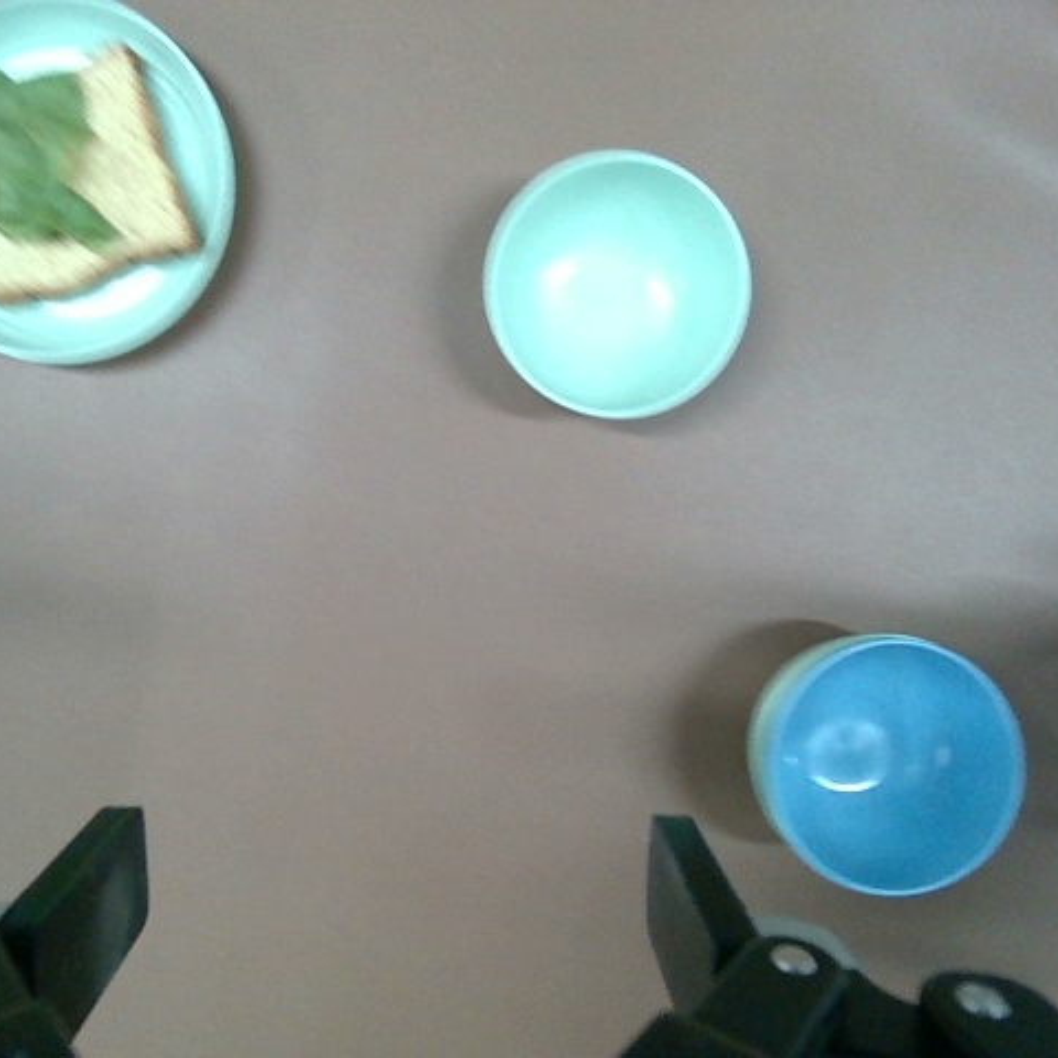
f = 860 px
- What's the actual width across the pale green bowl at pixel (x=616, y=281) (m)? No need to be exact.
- Around 0.14m.
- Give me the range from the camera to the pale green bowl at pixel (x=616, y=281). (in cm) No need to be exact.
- Around 48cm.
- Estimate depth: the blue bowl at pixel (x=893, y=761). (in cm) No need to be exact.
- Around 49cm.
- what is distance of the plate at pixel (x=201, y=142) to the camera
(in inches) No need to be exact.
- Around 19in.
